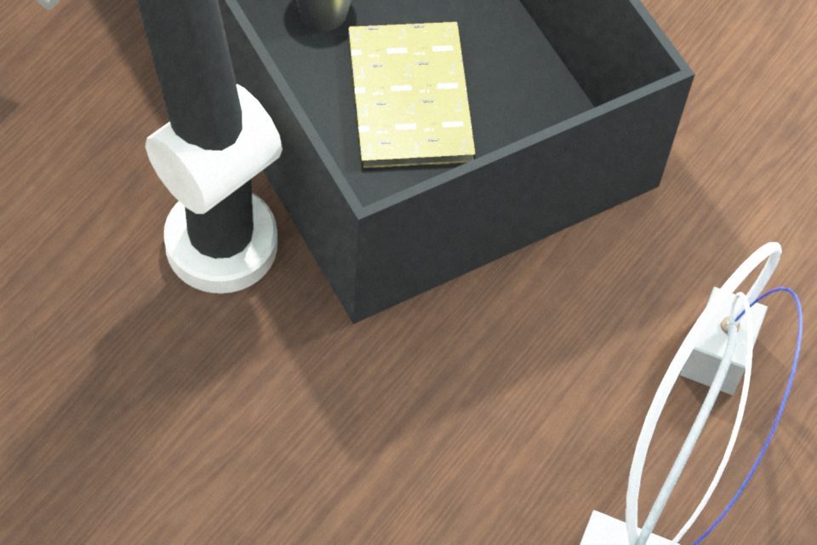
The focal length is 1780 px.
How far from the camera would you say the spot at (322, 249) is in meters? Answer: 1.9
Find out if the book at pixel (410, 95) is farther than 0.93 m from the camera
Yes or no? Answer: yes
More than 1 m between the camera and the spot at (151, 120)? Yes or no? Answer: yes
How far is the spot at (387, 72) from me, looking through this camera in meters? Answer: 2.1
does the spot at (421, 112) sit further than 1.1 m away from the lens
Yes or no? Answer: yes
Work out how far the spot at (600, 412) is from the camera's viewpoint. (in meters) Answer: 1.9
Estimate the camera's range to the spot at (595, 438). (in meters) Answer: 1.9
